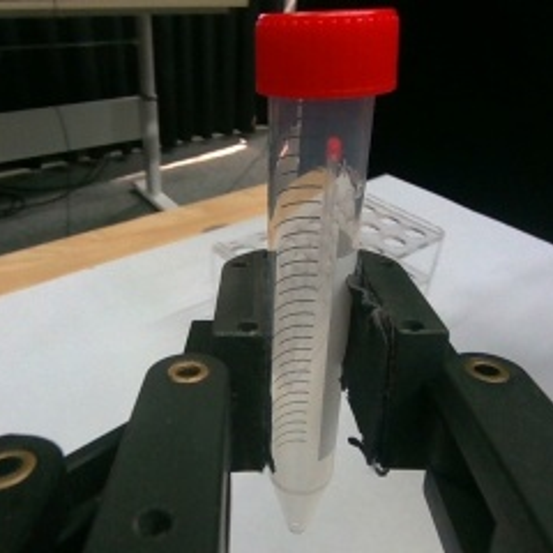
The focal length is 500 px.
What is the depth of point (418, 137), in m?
1.255
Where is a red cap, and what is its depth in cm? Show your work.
Pixel: (326, 51)
Endpoints: (256, 54), (395, 54)
Apparent size = 395 − 256 = 139 px
Actual size ≈ 1.8 cm
Depth = focal length × actual size ÷ apparent size = 500 × 1.8 ÷ 139 = 6.5 cm
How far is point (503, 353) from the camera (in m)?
0.369
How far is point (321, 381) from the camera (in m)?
0.089
